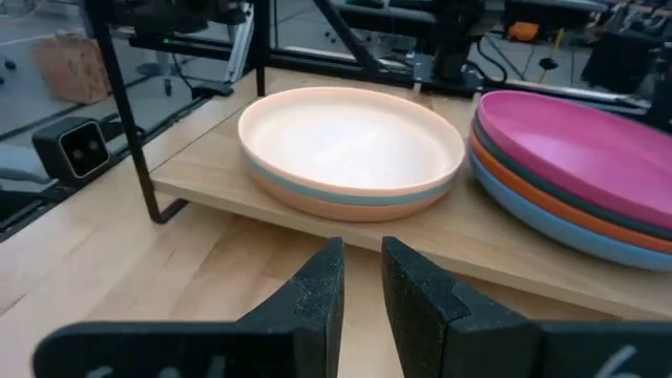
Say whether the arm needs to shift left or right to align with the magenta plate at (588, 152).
Right, as far as I can tell.
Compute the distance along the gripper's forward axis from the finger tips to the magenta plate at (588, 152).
The magenta plate at (588, 152): 18.6 centimeters.
